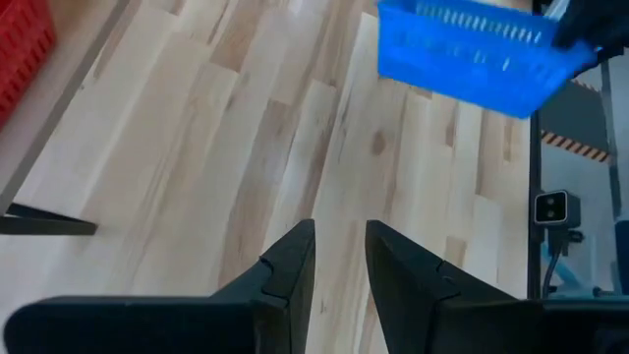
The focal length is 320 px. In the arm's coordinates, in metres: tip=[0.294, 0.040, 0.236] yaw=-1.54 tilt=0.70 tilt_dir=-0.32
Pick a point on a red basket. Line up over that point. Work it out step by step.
Red basket: at (27, 29)
Where the gripper would land: (262, 265)
Gap right in the image ≈ -0.150 m
Gap up in the image ≈ 0.112 m
Image right, in the arm's axes = (cos(yaw), sin(yaw)) = (cos(-1.54), sin(-1.54)) = (0.031, -1.000)
Image up, in the arm's axes = (-sin(yaw), cos(yaw)) = (1.000, 0.031)
Move = gap right × image right + gap up × image up = -0.150 × (0.031, -1.000) + 0.112 × (1.000, 0.031) = (0.107, 0.153) m
Goal = tip + move = (0.294, 0.040) + (0.107, 0.153) = (0.401, 0.193) m
Distance to move = √(0.107² + 0.153²) = 0.187 m
Lined up already (within 0.02 m)? 0.187 ≥ 0.02, so no
